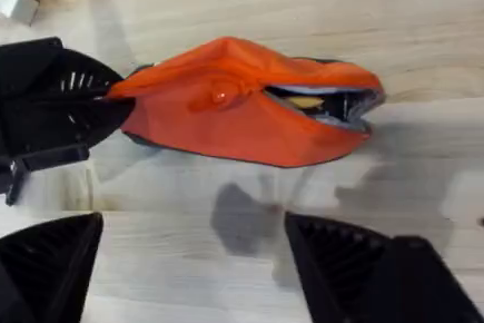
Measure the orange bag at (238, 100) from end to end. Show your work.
Actual size: about 18.7 cm
Edge pixels: (128, 78), (367, 126)
Apparent size = sqrt((367 - 128)^2 + (126 - 78)^2) = 244 px
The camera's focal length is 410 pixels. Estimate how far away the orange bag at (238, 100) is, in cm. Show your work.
Depth = focal length * actual size / apparent size = 410 * 18.7 / 244 = 31.4 cm
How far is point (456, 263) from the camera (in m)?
0.315
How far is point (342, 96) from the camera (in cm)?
29.8
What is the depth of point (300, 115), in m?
0.292
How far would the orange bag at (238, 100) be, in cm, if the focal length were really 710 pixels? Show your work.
Depth = focal length * actual size / apparent size = 710 * 18.7 / 244 = 54.4 cm
